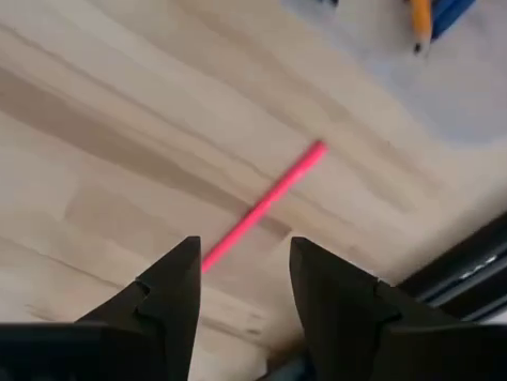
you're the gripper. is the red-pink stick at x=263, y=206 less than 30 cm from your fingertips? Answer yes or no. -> yes
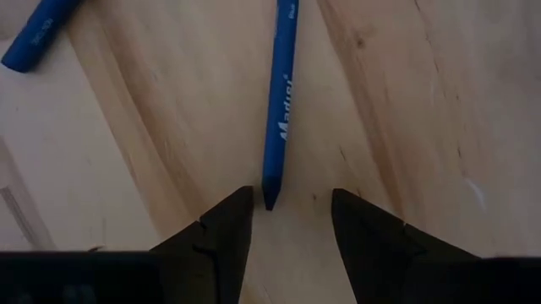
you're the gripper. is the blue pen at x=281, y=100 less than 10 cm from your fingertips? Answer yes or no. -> yes
